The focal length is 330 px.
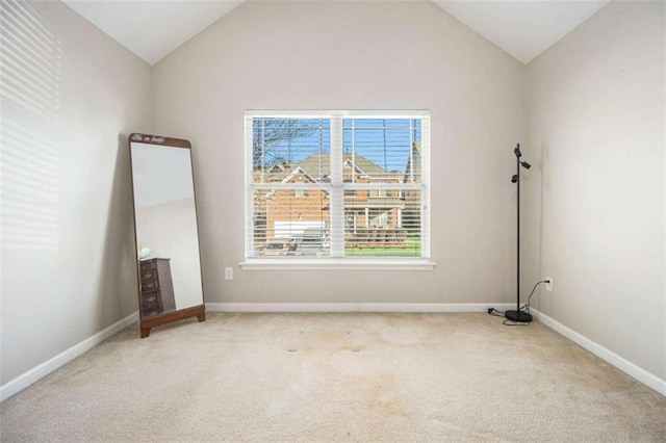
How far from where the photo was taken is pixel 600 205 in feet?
7.30

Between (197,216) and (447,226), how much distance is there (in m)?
2.36

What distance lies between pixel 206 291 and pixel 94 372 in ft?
4.02

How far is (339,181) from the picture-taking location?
320 centimetres

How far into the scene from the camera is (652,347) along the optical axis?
1.86 metres

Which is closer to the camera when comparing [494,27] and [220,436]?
[220,436]

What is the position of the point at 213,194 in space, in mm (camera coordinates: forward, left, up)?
(3139, 1127, 251)

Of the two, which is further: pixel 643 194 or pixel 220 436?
pixel 643 194

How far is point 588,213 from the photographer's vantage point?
7.66ft

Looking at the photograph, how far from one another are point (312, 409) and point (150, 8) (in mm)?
3005

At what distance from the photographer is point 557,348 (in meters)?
2.32

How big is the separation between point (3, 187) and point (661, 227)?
355 centimetres

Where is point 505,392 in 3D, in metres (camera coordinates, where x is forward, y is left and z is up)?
(1.76, -0.91, -0.91)

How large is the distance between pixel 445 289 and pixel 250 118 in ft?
8.12

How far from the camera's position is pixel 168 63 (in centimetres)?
310

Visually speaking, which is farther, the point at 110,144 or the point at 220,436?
the point at 110,144

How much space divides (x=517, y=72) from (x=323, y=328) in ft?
9.52

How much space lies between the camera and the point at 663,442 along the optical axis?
1389 millimetres

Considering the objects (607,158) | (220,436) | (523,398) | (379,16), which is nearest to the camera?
(220,436)

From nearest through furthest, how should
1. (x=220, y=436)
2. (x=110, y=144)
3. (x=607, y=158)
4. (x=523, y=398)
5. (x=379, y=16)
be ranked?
(x=220, y=436) < (x=523, y=398) < (x=607, y=158) < (x=110, y=144) < (x=379, y=16)

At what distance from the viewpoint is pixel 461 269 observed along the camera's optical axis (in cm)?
313

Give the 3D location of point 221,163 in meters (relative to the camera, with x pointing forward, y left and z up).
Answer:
(3.13, 1.05, 0.54)

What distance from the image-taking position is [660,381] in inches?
70.7
